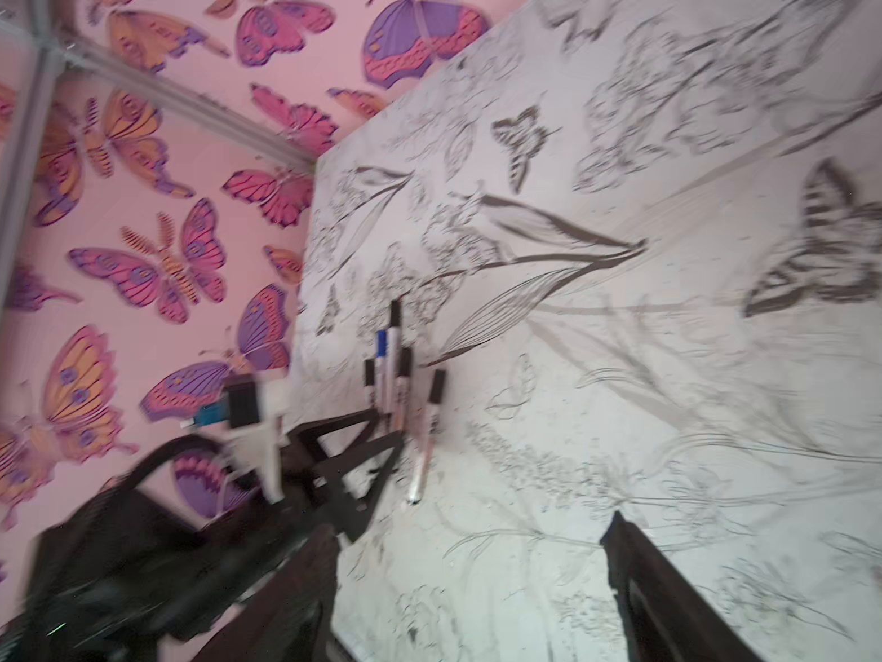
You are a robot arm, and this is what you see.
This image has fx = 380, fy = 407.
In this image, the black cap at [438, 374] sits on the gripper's left.
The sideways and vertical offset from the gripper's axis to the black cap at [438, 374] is 32 millimeters to the left and 141 millimeters down.
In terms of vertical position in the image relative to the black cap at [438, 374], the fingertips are further down.
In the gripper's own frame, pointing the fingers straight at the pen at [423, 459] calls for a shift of 49 millimeters to the left and 218 millimeters down.
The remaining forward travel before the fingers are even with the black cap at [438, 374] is 290 millimeters.
